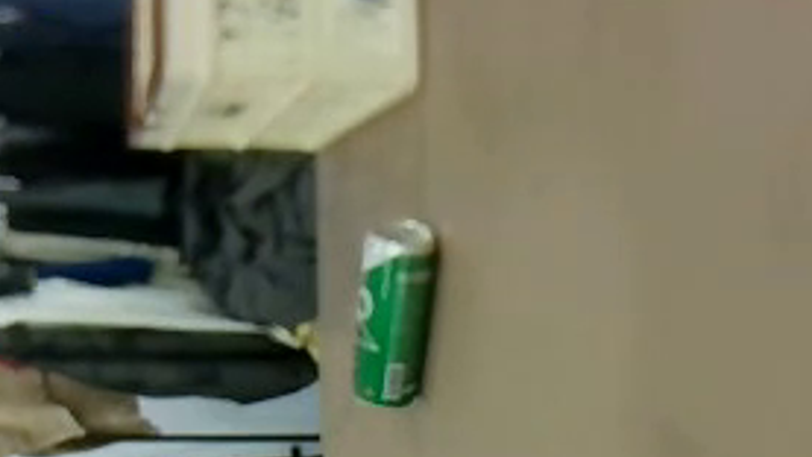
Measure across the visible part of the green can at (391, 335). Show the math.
Actual span ≈ 14.4 cm
Endpoints: (385, 406), (403, 220)
Span in pixels = sqrt((403 - 385)^2 + (406 - 220)^2) = 187 px
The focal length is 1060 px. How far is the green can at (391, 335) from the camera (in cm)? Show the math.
Distance from the camera = focal length * actual span / span in pixels = 1060 * 14.4 / 187 = 81.6 cm
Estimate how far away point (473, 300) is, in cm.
70.2
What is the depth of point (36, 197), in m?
2.021
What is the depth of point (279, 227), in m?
1.980
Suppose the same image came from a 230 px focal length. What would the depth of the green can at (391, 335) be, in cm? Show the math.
Distance from the camera = focal length * actual span / span in pixels = 230 * 14.4 / 187 = 17.7 cm
